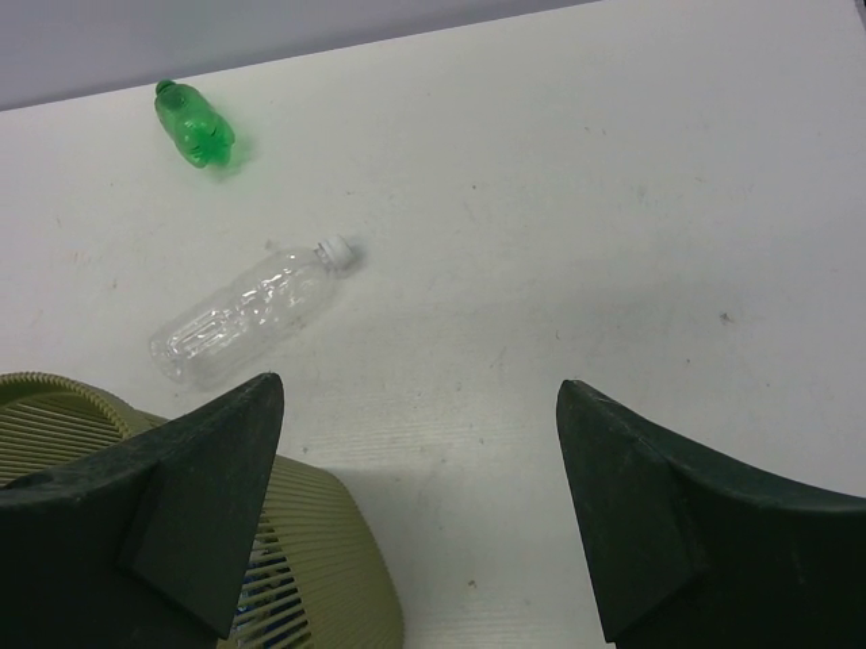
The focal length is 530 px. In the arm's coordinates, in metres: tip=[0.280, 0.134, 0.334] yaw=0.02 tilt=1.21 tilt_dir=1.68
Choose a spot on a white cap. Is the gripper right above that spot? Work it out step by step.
White cap: pixel (341, 256)
Going straight down, the gripper lands at: (508, 467)
Error right in the picture: about -0.149 m
Error up in the picture: about 0.197 m
Picture right, in the arm's axes = (cos(yaw), sin(yaw)) = (cos(0.02), sin(0.02)) = (1.000, 0.020)
Picture up, in the arm's axes = (-sin(yaw), cos(yaw)) = (-0.020, 1.000)
Move = error right * picture right + error up * picture up = -0.149 * (1.000, 0.020) + 0.197 * (-0.020, 1.000) = (-0.153, 0.194) m
Target = tip + move = (0.280, 0.134) + (-0.153, 0.194) = (0.127, 0.328) m
Length of the move = sqrt((-0.153)^2 + 0.194^2) = 0.247 m
Lined up (within 0.02 m)? 0.247 >= 0.02, so no
